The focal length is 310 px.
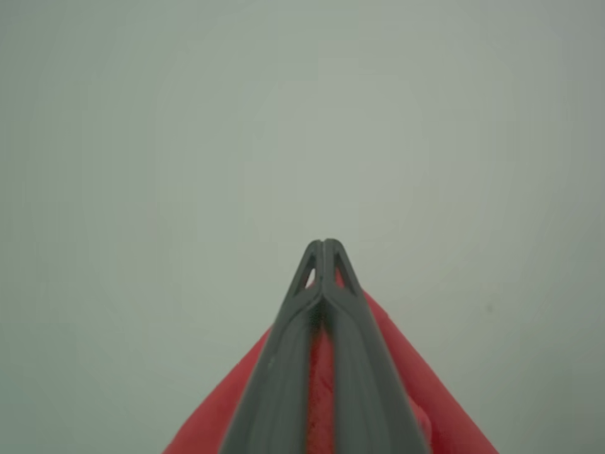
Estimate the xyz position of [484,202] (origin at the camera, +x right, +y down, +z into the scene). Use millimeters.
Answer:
(276, -38, 441)

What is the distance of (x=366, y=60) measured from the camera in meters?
0.43

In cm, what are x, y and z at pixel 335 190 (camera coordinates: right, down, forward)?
(4.9, -5.3, 43.9)

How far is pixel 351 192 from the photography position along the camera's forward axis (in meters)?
0.44

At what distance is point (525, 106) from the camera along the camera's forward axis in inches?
16.75

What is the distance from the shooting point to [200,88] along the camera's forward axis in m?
0.44

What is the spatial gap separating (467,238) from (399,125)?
0.654 feet

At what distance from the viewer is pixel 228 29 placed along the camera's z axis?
43.5 cm

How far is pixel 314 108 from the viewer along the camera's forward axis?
43.8 centimetres

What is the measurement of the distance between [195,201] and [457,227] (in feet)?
1.27

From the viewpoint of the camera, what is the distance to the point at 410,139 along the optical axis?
434 millimetres

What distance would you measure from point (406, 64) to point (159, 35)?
35.1 cm

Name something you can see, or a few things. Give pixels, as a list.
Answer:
- garment (413, 372)

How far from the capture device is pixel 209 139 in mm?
436

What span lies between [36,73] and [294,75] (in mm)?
357
